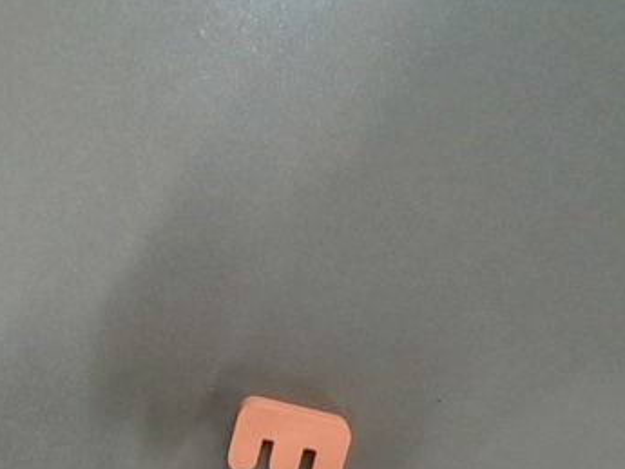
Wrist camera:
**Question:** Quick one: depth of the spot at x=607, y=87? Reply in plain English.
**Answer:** Somewhere near 197 mm.

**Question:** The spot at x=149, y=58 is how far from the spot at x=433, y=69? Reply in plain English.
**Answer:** Approximately 75 mm.

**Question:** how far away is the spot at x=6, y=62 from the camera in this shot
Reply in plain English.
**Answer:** 183 mm from the camera.

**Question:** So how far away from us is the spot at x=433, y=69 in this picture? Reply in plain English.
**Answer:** It's 193 mm away.

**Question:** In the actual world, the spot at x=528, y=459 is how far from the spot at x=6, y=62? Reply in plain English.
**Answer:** Just about 180 mm.

